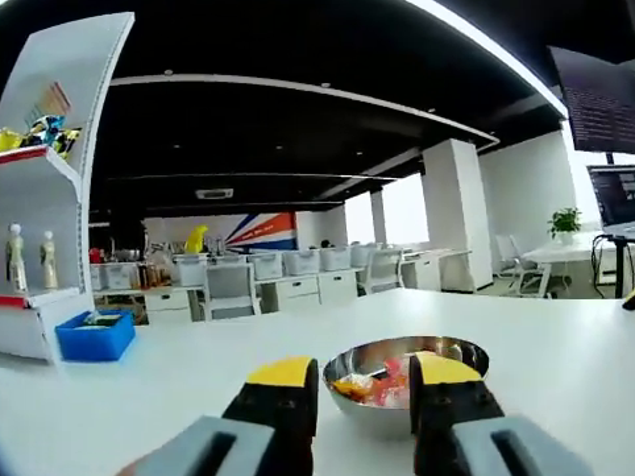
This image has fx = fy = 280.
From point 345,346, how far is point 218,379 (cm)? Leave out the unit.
30.8

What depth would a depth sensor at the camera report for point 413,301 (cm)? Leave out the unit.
99.6

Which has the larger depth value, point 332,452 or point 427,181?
point 427,181

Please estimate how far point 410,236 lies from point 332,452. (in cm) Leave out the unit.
540.3

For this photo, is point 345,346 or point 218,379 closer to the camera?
point 218,379

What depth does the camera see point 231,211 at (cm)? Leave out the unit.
680.9

